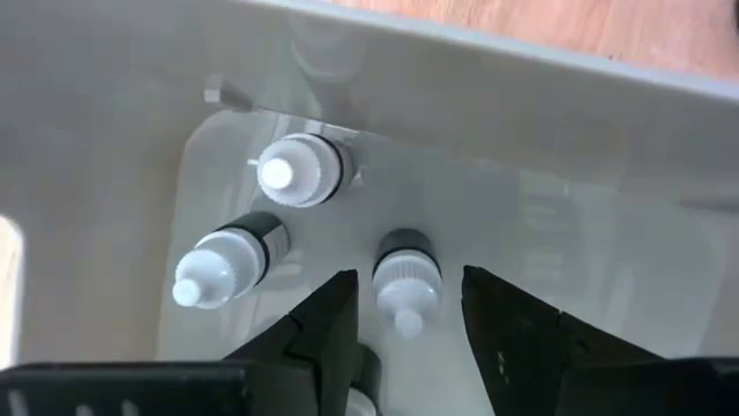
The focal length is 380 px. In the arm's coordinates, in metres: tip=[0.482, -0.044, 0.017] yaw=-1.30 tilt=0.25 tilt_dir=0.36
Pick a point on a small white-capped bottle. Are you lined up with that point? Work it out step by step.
Small white-capped bottle: at (407, 277)
Going straight down, the gripper lands at: (407, 276)
Error right in the image ≈ -0.001 m
Error up in the image ≈ 0.007 m
Image right, in the arm's axes = (cos(yaw), sin(yaw)) = (cos(-1.30), sin(-1.30)) = (0.267, -0.964)
Image up, in the arm's axes = (-sin(yaw), cos(yaw)) = (0.964, 0.267)
Move = error right * image right + error up * image up = -0.001 * (0.267, -0.964) + 0.007 * (0.964, 0.267) = (0.006, 0.003) m
New position = tip + move = (0.482, -0.044) + (0.006, 0.003) = (0.488, -0.041) m
Distance to move = sqrt(0.006^2 + 0.003^2) = 0.007 m
Lined up (within 0.02 m)? 0.007 < 0.02, so yes
